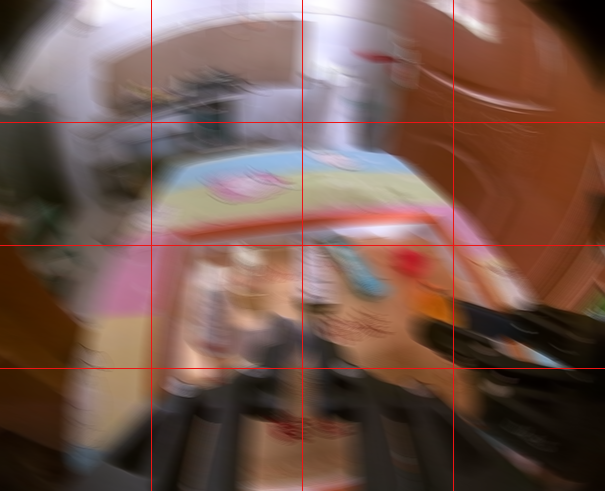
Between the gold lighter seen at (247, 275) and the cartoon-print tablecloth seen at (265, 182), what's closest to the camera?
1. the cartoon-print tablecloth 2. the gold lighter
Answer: 2
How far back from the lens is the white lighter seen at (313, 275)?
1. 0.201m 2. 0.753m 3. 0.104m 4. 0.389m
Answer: 1
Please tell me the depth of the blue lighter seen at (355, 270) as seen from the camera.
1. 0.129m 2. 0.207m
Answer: 2
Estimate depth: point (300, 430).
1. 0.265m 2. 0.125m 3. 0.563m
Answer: 2
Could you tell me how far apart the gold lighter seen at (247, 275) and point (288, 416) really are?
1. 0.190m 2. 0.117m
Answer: 2
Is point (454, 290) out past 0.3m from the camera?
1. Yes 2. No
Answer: 2
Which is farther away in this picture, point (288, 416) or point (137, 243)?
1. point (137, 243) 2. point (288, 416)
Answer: 1
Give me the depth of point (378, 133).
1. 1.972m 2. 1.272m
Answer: 2
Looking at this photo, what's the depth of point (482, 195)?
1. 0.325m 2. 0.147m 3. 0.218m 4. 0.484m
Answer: 4
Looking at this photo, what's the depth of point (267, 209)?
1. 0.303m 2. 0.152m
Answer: 1
